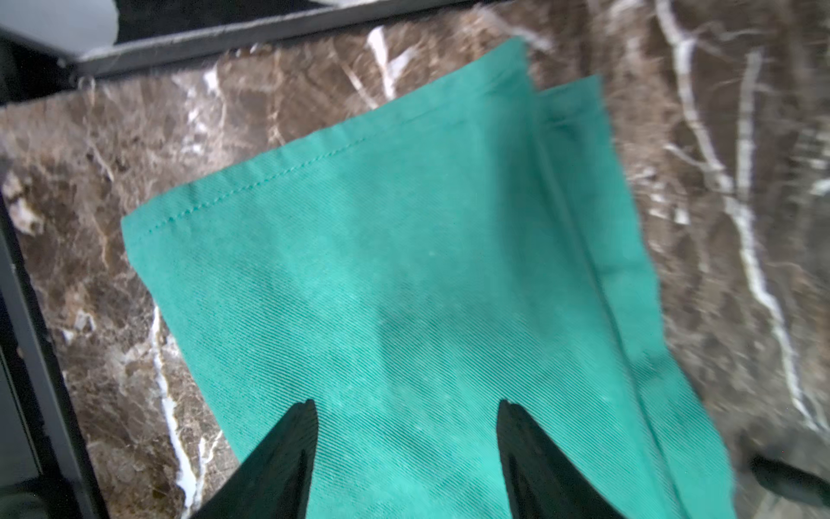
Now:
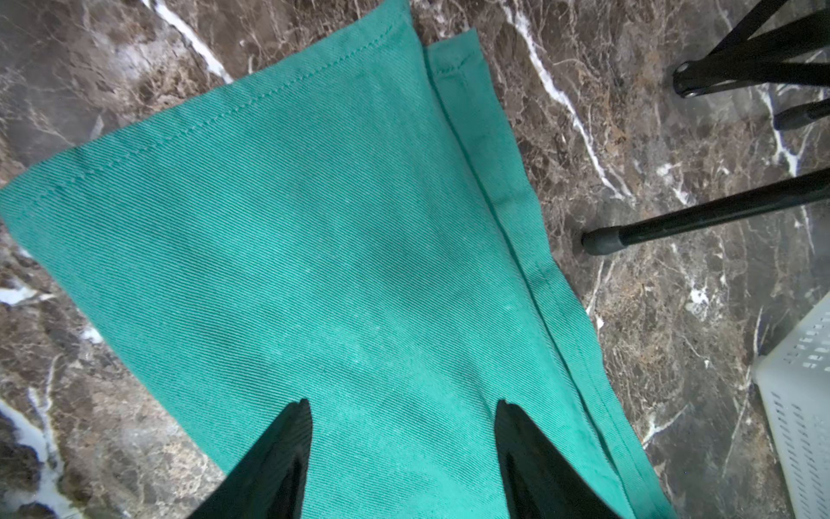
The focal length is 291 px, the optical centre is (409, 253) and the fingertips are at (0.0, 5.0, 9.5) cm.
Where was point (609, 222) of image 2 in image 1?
[793, 452]
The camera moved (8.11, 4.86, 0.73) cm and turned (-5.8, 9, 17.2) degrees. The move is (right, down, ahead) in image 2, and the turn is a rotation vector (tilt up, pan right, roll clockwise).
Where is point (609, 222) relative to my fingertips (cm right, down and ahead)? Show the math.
Match in image 1: (793, 452)
Lens distortion: small
With the camera's turn undone = (793, 452) rotated by (5.8, -9, -17.2) degrees = (705, 294)
Parallax in x = 705 - 609 = 96 px
Pixels from centre = 705 - 409 = 296 px
Depth = (focal length * move right - pixels from centre * move ahead) / parallax = (291 * 8.11 - 296 * 0.73) / 96 = (2360.01 - 216.08) / 96 = 2143.93 / 96 = 22.3 cm
Right of the camera = (x - centre x) * depth / focal length = (609 - 409) * 22.3 / 291 = 15.3 cm
Down from the camera = (y - centre y) * depth / focal length = (222 - 253) * 22.3 / 291 = -2.4 cm
From the fingertips = (right, down, depth) - fingertips = (15.3, -2.4, 22.3) - (0.0, 5.0, 9.5) = (15.3, -7.4, 12.8) cm
Between the fingers? no
